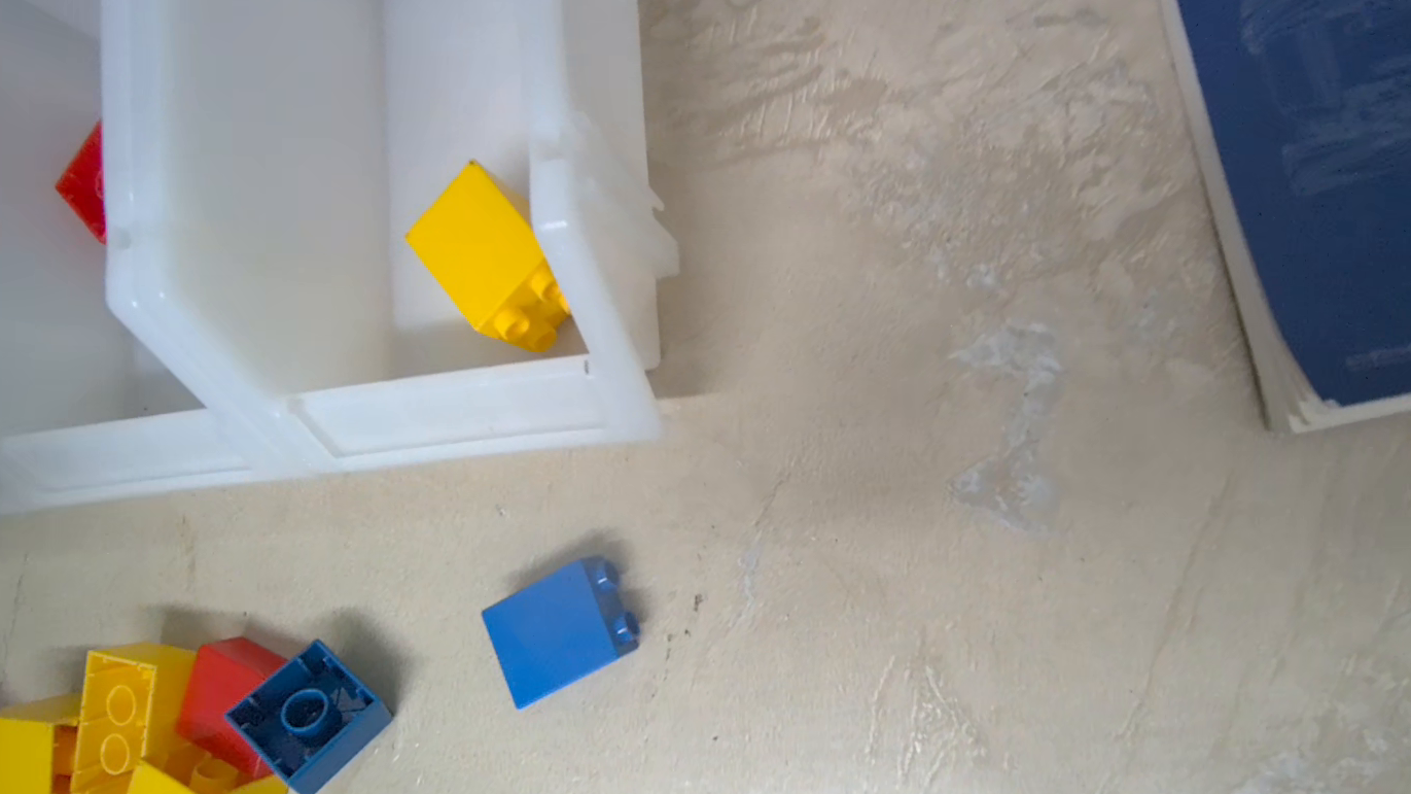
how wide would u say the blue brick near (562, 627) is 0.042 m
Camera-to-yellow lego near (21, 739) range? 0.241 m
